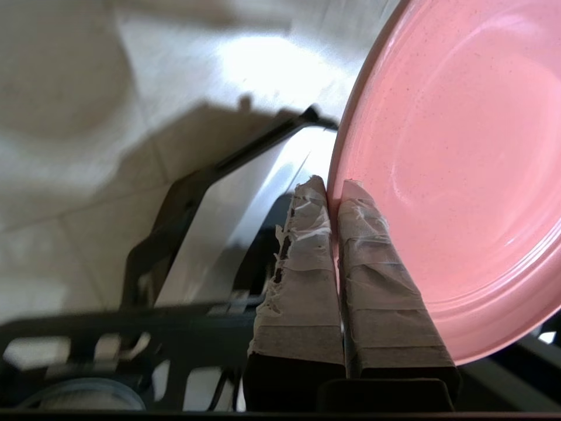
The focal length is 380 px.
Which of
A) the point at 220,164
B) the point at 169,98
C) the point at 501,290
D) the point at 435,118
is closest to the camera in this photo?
the point at 435,118

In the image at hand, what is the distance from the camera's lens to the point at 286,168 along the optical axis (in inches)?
19.81

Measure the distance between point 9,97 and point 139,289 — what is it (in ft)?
1.15

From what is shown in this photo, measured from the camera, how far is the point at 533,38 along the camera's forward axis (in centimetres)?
15.1

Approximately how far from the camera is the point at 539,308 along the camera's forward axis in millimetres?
190

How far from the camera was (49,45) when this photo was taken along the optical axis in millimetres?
573

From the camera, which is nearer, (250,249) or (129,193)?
(250,249)

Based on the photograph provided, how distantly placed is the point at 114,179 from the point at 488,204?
0.63m

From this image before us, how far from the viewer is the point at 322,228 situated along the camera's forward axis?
0.11 meters

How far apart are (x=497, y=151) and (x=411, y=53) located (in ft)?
0.24

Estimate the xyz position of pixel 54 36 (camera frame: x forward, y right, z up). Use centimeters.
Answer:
(57.1, -33.1, 25.5)

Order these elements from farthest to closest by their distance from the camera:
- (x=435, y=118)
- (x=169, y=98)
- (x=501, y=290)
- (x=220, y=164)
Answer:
(x=169, y=98) → (x=220, y=164) → (x=501, y=290) → (x=435, y=118)

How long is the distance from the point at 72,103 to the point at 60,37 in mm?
95

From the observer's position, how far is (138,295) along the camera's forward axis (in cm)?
54.0

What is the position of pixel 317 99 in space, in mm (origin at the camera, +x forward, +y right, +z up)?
(741, 75, 217)

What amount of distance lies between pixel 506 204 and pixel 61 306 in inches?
30.83

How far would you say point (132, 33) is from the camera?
60.1cm

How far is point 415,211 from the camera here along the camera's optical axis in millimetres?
168

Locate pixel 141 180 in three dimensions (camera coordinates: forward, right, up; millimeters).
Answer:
(689, -247, 53)

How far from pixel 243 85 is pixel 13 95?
35.3 cm

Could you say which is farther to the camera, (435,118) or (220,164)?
(220,164)

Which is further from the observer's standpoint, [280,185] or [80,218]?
[80,218]

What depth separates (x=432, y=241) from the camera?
0.580ft
